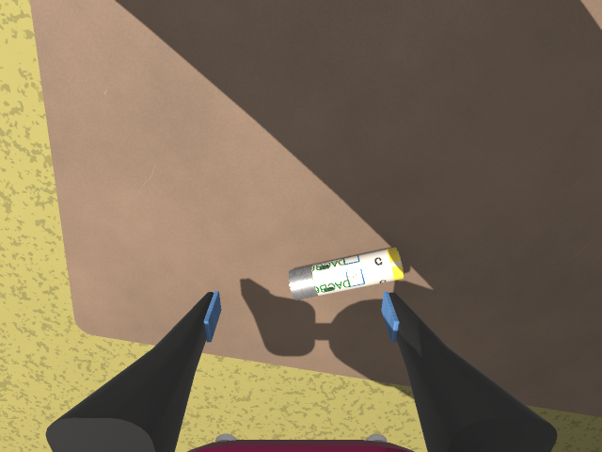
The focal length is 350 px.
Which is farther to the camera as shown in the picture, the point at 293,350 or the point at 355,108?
the point at 293,350

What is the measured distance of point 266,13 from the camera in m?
0.12

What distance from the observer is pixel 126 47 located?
12.7cm

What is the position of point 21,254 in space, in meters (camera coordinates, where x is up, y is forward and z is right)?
(-0.014, 0.169, -0.136)

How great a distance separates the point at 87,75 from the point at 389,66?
0.11 metres

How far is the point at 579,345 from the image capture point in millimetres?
181

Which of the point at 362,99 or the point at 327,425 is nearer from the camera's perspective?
the point at 362,99

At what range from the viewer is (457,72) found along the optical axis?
127 mm

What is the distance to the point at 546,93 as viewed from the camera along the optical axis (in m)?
0.13

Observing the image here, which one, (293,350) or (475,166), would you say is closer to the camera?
(475,166)

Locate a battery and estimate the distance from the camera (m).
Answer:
(346,274), 0.151 m

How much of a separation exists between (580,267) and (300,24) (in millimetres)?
163

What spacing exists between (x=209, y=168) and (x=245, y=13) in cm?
5.9

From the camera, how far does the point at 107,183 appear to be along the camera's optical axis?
0.15 metres

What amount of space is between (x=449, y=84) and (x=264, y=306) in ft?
0.42

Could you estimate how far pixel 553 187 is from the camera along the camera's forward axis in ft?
0.47

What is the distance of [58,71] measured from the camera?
0.431 feet

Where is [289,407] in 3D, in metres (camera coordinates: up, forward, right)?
(-0.110, 0.212, -0.007)
